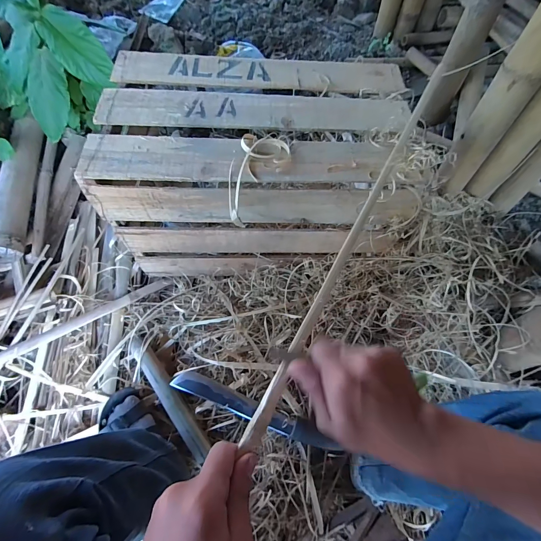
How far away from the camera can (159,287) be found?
2.640ft

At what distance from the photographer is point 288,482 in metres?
0.604

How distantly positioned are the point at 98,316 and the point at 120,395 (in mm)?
213

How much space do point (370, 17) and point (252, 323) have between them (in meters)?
1.539

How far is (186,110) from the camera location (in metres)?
0.561

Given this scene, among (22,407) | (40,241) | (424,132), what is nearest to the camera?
(22,407)

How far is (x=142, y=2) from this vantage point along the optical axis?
1341mm

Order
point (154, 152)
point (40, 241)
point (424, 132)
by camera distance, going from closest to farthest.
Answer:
point (154, 152) < point (40, 241) < point (424, 132)

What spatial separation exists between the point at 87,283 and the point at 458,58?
126.4 centimetres

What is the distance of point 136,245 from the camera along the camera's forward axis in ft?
2.184

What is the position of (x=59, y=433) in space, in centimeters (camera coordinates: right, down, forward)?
(-44.3, 34.3, 64.3)

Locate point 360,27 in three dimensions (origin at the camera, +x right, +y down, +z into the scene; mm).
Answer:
(398, -1080, 1361)

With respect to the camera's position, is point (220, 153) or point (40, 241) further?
point (40, 241)

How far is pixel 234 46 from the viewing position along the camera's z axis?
1.068 meters

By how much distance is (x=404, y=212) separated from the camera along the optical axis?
0.559 m

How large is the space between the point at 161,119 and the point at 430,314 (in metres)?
0.676

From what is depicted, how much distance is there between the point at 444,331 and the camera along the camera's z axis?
67.6cm

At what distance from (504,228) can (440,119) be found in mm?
503

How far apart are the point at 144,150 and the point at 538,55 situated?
0.724 m

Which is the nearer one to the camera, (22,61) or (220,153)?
(220,153)

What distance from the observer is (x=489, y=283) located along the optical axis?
0.681m

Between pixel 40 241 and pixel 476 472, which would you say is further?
pixel 40 241

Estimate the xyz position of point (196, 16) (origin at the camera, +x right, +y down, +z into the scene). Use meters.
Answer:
(-0.326, -1.111, 1.341)
